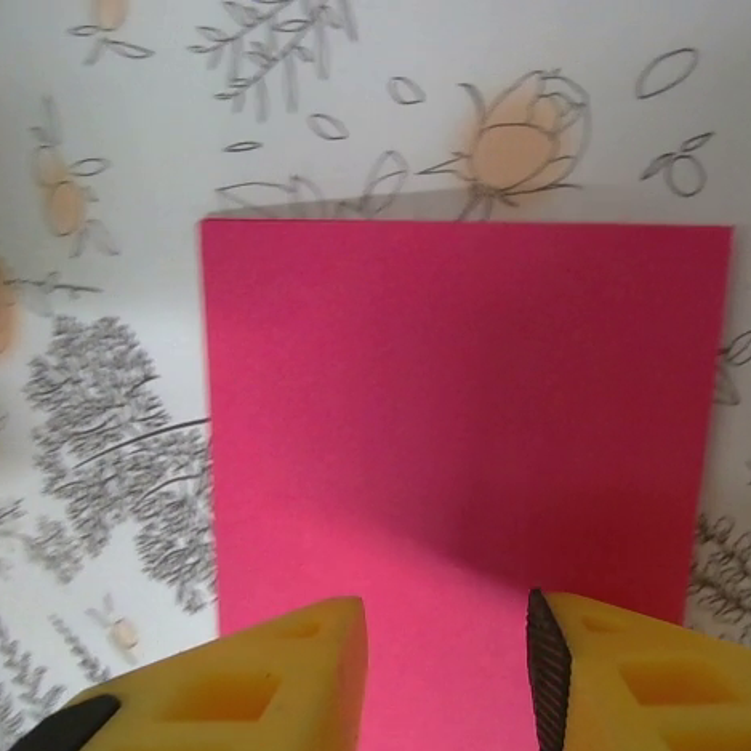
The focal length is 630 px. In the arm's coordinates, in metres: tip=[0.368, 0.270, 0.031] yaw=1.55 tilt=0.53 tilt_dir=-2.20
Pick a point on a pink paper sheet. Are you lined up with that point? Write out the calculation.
Pink paper sheet: pixel (461, 409)
Where the gripper would land: (491, 576)
Offset right in the picture ≈ -0.005 m
Offset up in the picture ≈ 0.030 m
Picture right, in the arm's axes = (cos(yaw), sin(yaw)) = (cos(1.55), sin(1.55)) = (0.021, 1.000)
Picture up, in the arm's axes = (-sin(yaw), cos(yaw)) = (-1.000, 0.021)
Move = offset right × picture right + offset up × picture up = -0.005 × (0.021, 1.000) + 0.030 × (-1.000, 0.021) = (-0.030, -0.004) m
Target = tip + move = (0.368, 0.270) + (-0.030, -0.004) = (0.338, 0.266) m
Length of the move = √((-0.030)² + (-0.004)²) = 0.030 m
Lined up (within 0.02 m)? 0.030 ≥ 0.02, so no
